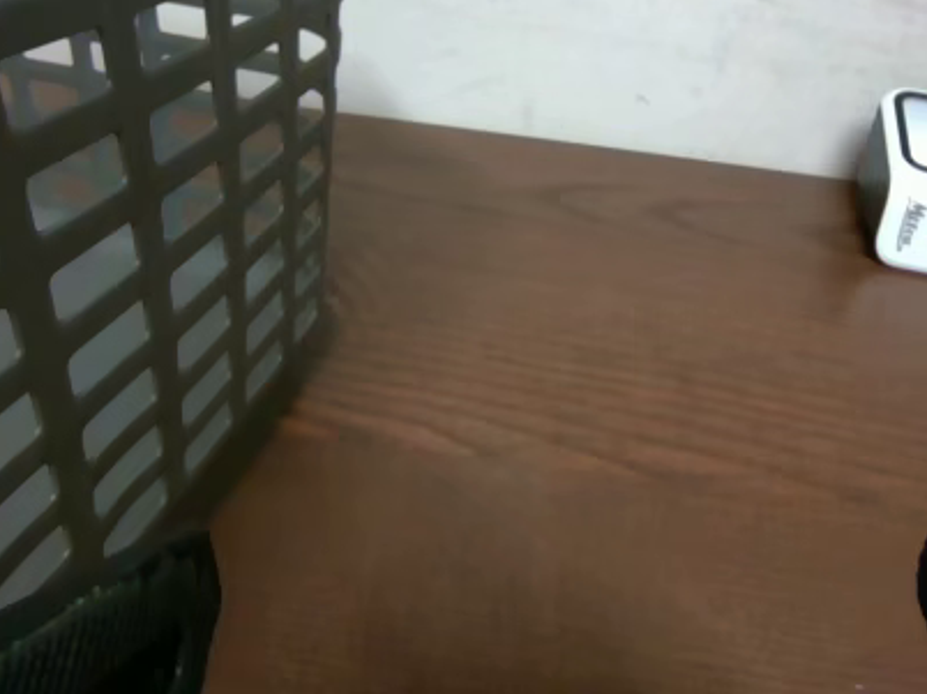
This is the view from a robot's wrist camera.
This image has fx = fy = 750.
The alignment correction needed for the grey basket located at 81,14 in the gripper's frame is 8.9 cm left and 5.6 cm up.
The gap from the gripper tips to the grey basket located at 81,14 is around 12.8 cm.
